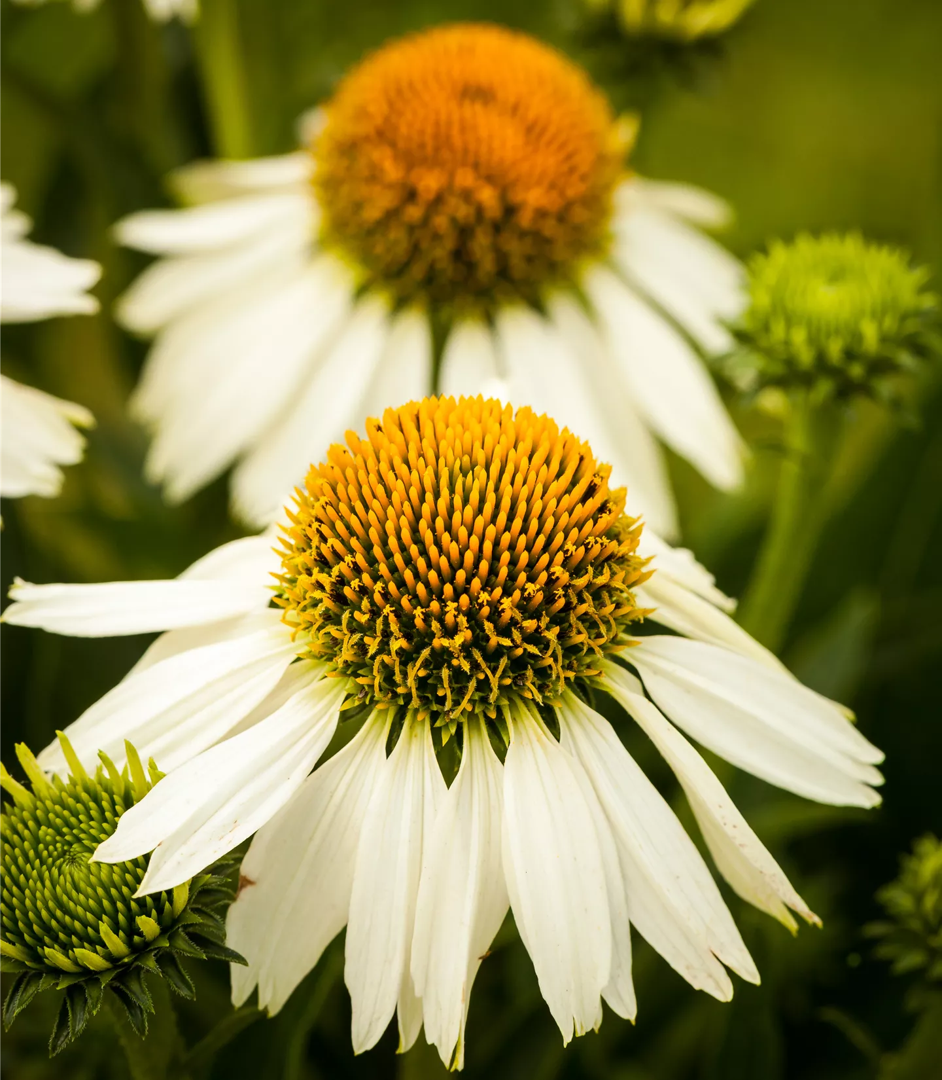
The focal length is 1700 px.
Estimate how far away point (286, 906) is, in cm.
15.7
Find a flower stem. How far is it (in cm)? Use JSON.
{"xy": [791, 524], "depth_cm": 20.4}
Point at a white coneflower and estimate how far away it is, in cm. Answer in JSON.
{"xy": [424, 249], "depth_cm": 22.8}
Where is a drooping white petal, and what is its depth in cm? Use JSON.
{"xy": [460, 895], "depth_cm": 15.2}
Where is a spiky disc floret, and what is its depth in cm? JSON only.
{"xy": [462, 559], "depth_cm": 16.6}
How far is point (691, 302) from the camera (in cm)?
24.6
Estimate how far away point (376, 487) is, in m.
0.17
